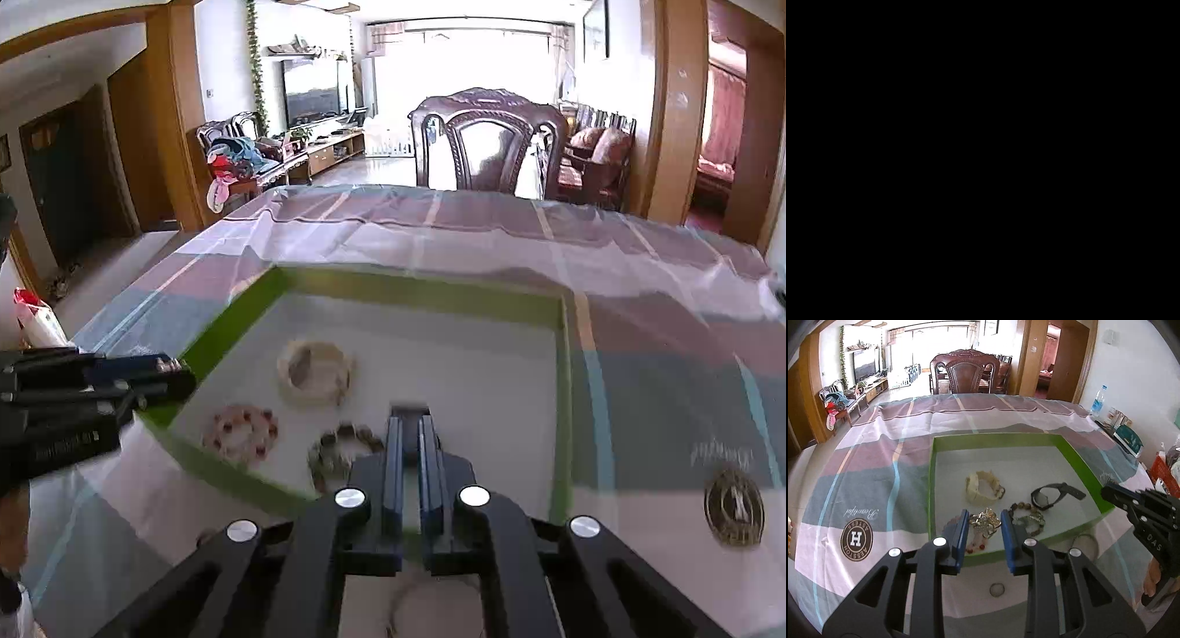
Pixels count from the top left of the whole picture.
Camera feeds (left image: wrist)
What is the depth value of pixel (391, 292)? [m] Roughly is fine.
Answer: 0.32 metres
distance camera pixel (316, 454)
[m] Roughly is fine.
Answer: 0.25 metres
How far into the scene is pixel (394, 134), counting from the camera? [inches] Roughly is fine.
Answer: 175 inches
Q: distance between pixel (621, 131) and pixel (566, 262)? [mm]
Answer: 2381 millimetres
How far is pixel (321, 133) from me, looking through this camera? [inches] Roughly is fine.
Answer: 161 inches
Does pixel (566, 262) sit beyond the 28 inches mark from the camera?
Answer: no
